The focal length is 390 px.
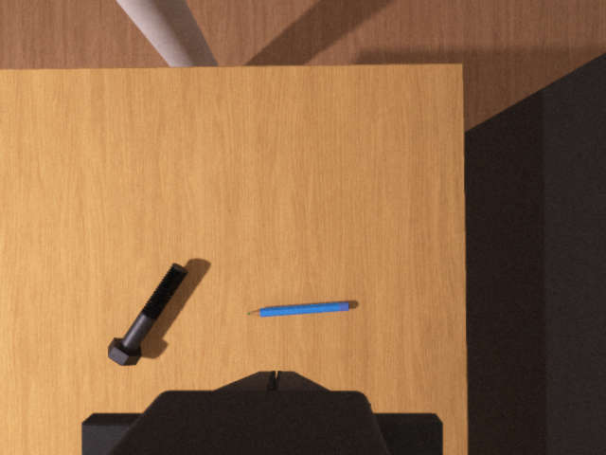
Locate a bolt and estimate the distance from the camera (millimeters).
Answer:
(148,317), 408 millimeters

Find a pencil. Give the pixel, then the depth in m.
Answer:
(301, 309), 0.425 m

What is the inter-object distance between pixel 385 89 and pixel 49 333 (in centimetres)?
46.4

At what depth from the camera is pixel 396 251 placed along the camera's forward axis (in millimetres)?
434

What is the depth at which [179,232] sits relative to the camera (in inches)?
17.02

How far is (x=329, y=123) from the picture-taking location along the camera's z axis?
43.3 centimetres

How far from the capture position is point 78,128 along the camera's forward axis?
1.414ft

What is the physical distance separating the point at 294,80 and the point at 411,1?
0.92 meters

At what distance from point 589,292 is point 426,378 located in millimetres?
228

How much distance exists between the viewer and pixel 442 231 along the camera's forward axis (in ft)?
1.43

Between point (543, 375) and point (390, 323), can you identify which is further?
point (543, 375)

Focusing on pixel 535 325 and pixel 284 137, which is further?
pixel 535 325

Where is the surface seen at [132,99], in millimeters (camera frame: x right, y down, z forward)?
(-191, -143, 431)

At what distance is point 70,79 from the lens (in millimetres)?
431

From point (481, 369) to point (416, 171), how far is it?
512mm

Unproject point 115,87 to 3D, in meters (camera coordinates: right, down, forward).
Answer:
(-0.209, -0.156, 0.431)

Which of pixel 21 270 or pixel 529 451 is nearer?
pixel 21 270

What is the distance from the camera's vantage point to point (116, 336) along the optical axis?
0.43m

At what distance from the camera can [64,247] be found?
43.2 cm
